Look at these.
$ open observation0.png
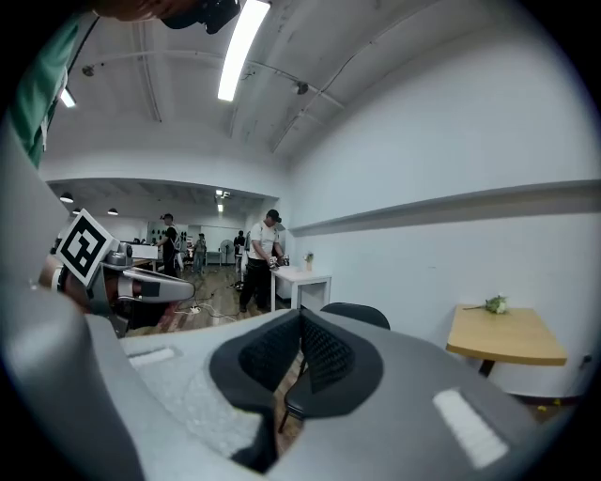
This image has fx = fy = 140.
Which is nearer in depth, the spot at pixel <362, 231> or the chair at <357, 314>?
the chair at <357, 314>
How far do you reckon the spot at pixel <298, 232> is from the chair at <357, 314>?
7.1 feet
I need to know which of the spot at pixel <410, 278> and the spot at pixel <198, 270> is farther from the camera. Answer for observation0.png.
the spot at pixel <198, 270>
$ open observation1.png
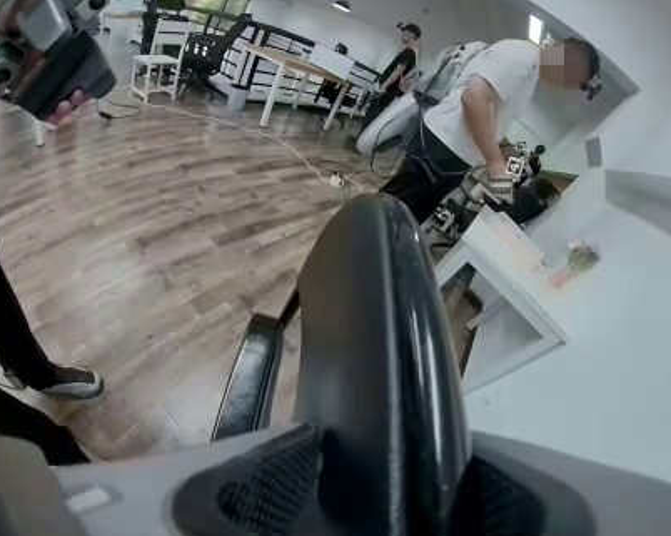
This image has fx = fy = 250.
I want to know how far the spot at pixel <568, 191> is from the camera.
4.7 feet
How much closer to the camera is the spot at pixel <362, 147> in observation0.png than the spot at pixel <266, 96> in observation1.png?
6.3 feet
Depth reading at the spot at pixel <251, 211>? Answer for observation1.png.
5.5 feet
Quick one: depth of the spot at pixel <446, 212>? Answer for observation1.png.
9.5 feet
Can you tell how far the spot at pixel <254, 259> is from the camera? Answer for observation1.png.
4.6 feet
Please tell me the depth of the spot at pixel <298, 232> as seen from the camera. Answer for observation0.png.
9.1 feet
